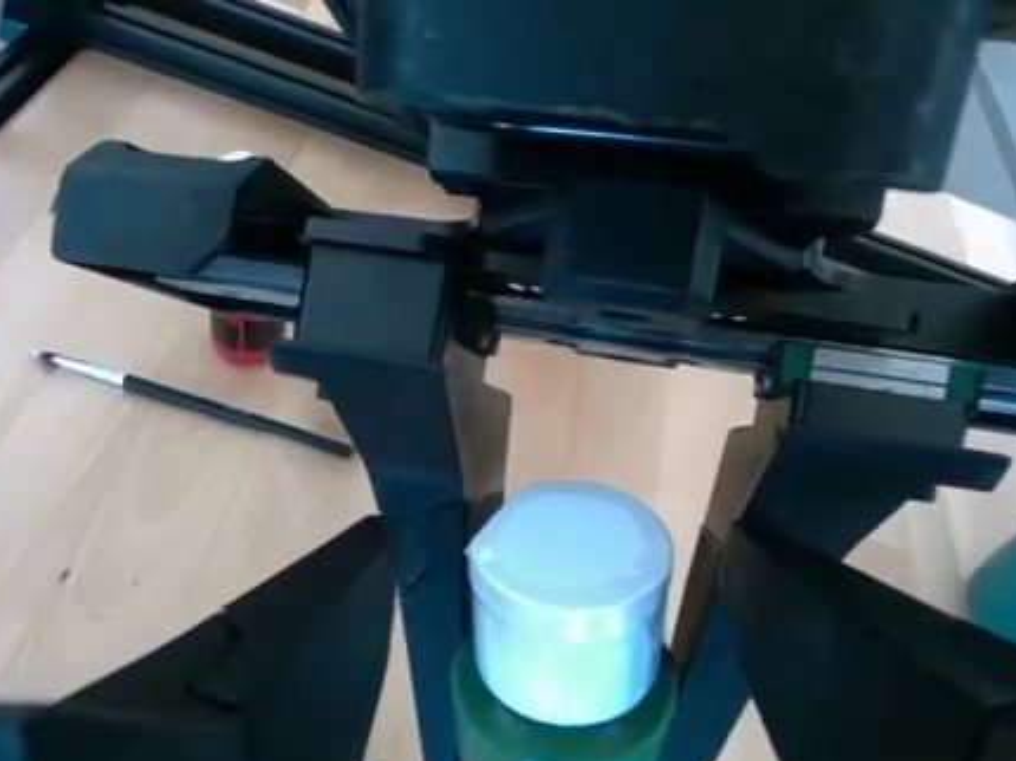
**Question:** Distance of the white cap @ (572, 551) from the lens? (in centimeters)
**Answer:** ~9.9 centimeters.

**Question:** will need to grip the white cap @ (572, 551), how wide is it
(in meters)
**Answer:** ~0.024 meters.

